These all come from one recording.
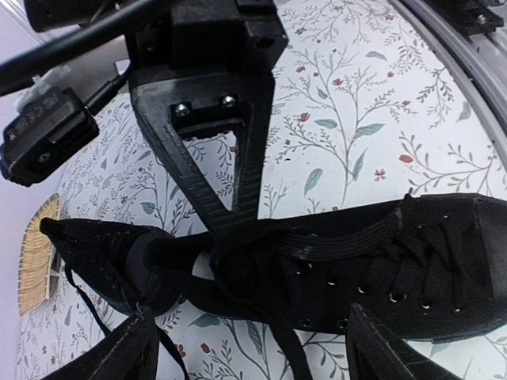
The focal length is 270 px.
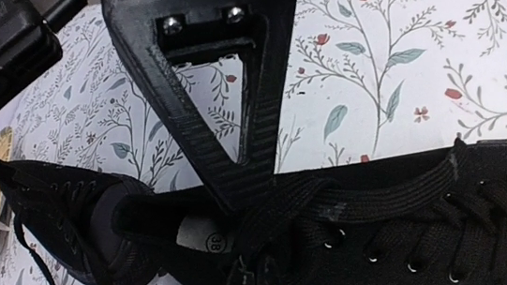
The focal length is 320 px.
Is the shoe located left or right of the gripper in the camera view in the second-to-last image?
left

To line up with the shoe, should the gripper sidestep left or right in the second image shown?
right

